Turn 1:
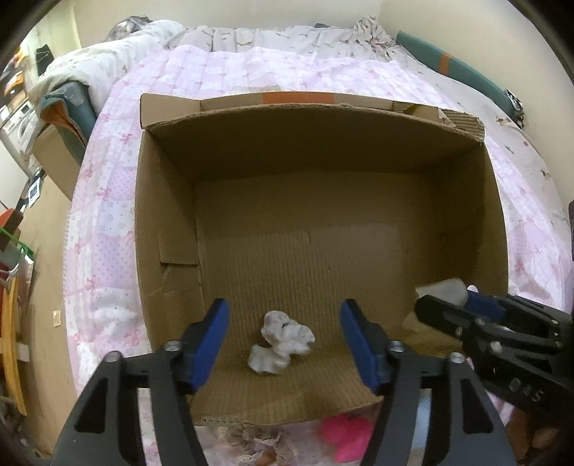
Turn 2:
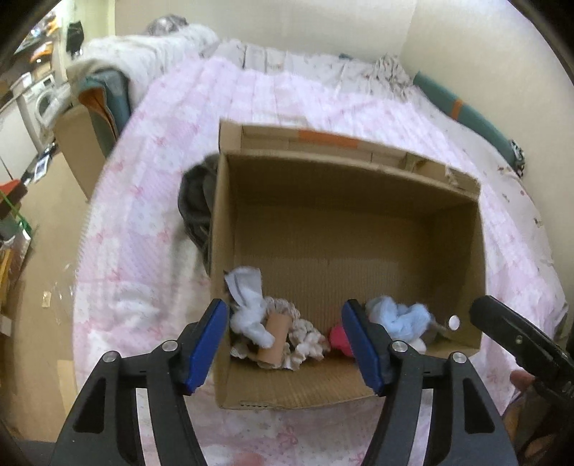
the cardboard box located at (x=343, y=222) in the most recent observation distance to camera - 25.3 cm
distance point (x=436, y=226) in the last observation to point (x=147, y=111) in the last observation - 54.6 cm
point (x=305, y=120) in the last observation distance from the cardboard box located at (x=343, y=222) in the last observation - 30.8 cm
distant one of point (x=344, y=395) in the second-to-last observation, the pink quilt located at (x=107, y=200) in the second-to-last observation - the pink quilt located at (x=107, y=200) in the second-to-last observation
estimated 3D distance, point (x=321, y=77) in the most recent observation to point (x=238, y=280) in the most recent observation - 94.4 cm
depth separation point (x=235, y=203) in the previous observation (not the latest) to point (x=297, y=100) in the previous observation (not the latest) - 4.8 cm
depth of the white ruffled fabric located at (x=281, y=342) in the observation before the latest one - 15.8 cm
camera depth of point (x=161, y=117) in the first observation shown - 12.1 cm
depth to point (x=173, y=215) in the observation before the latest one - 14.2 cm
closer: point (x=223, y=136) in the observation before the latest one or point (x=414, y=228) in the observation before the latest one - point (x=223, y=136) in the observation before the latest one
